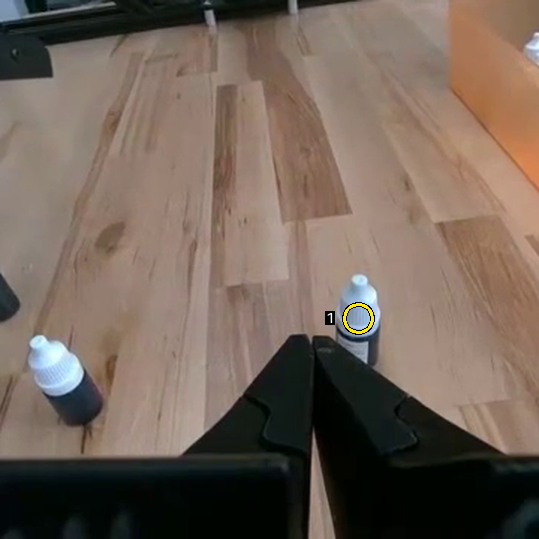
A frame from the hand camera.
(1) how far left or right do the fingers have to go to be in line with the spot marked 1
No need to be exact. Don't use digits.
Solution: three centimetres to the right
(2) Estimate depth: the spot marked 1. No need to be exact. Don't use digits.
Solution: nineteen centimetres
